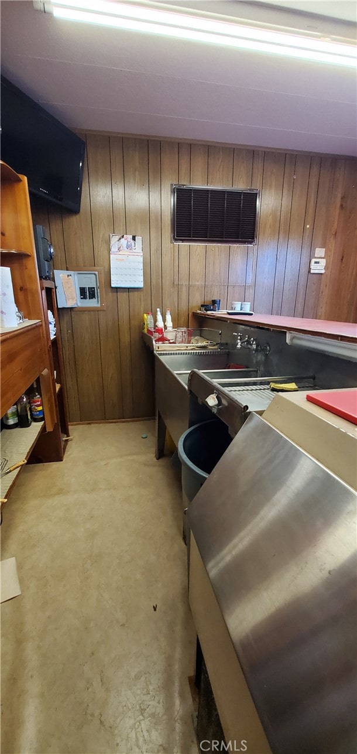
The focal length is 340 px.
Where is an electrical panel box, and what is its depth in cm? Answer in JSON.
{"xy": [76, 289], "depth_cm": 269.6}
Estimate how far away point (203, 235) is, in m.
2.774
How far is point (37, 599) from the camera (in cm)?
153.2
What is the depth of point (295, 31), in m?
1.588
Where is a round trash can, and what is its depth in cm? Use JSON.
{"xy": [199, 459], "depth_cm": 170.1}
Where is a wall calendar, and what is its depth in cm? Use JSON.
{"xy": [126, 262], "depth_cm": 270.3}
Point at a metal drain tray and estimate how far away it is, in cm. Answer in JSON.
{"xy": [239, 395], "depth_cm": 129.7}
